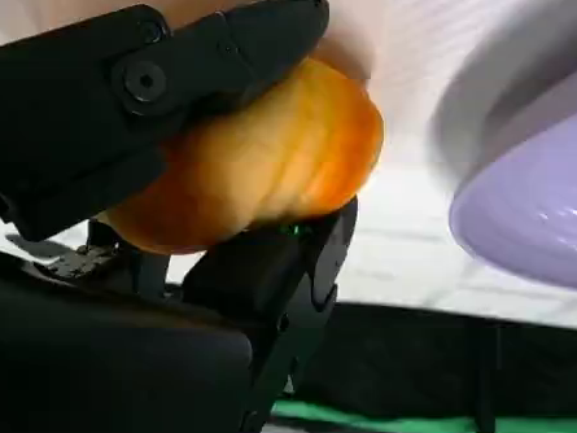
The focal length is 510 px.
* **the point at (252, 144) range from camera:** 10 cm.
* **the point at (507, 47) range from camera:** 13 cm.
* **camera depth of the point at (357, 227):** 28 cm.
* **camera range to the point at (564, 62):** 13 cm.
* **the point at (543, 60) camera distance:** 13 cm.
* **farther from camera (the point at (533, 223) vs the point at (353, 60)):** The point at (533, 223).
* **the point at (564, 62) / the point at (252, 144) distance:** 9 cm.
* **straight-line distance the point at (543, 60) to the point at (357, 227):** 15 cm.
